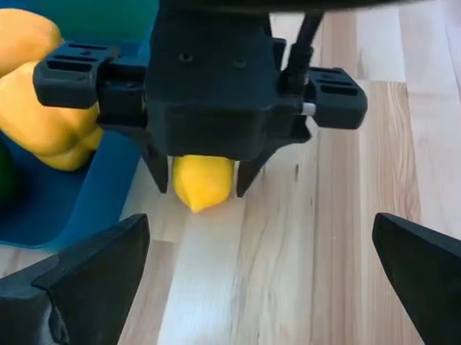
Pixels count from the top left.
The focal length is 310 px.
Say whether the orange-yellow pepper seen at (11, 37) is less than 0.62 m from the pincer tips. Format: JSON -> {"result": true}
